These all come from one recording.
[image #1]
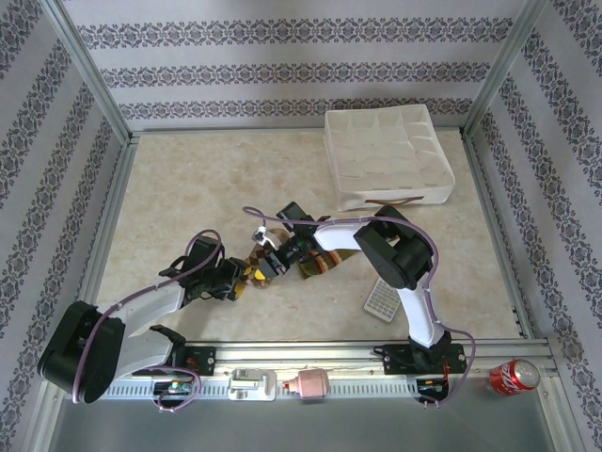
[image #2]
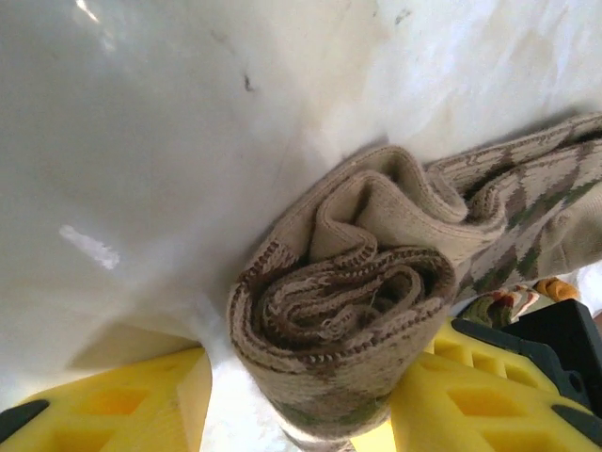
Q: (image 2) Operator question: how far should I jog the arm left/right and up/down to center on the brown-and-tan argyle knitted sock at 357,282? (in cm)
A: 1.2 cm to the right and 2.9 cm up
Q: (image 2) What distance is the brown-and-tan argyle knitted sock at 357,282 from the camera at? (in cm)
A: 7.6 cm
